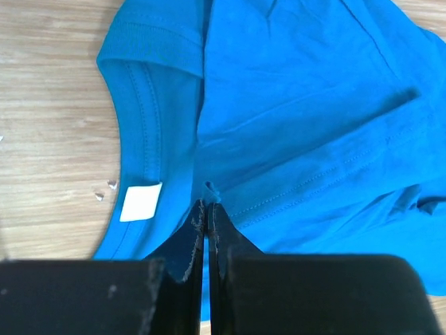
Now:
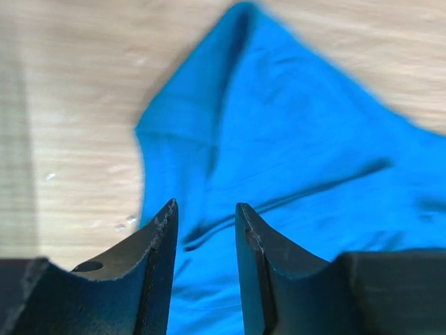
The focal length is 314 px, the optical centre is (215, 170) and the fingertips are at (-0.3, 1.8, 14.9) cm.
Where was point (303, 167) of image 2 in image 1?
[314, 103]
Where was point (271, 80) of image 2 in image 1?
out of view
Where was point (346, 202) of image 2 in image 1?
[373, 148]
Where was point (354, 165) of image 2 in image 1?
[376, 100]
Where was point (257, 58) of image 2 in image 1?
out of view
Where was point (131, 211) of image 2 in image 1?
[110, 176]
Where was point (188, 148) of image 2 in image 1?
[169, 83]
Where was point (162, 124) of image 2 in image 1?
[132, 51]
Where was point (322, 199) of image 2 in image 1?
[348, 144]
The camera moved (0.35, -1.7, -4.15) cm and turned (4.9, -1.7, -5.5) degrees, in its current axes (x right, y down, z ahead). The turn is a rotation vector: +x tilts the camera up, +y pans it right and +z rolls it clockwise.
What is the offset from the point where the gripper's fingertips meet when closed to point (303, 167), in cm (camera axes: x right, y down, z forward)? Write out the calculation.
Same point in image 1: (314, 103)
Lens distortion: small
Without the rotation = (314, 103) rotated by (-4.9, 1.7, 5.5) degrees = (328, 140)
Shift in y = 140 - 167 = -27 px
Pixels from centre = 140 - 170 = -30 px
Depth = (focal length * move down - pixels from centre * move ahead) / shift = (314 * (-1.7) - (-30) * (-4.15)) / (-27) = (-533.8 - 124.5) / (-27) = -658.3 / (-27) = 24.4 cm
Right of the camera = (x - centre x) * depth / focal length = (303 - 215) * 24.4 / 314 = 6.8 cm
Down from the camera = (y - centre y) * depth / focal length = (167 - 170) * 24.4 / 314 = -0.2 cm
Offset = (right, down, depth) - fingertips = (6.8, -0.2, 24.4) - (-0.3, 1.8, 14.9) = (7.1, -2.0, 9.5) cm
Between the fingers? no
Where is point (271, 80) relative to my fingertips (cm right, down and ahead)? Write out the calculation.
Same point in image 1: out of view, so can't triangulate
Depth by eye ~ 20.8 cm
Right of the camera = (x - centre x) * depth / focal length = (271 - 215) * 20.8 / 314 = 3.7 cm
Down from the camera = (y - centre y) * depth / focal length = (80 - 170) * 20.8 / 314 = -6.0 cm
Offset = (right, down, depth) - fingertips = (3.7, -6.0, 20.8) - (-0.3, 1.8, 14.9) = (4.0, -7.8, 5.9) cm
Between the fingers? no
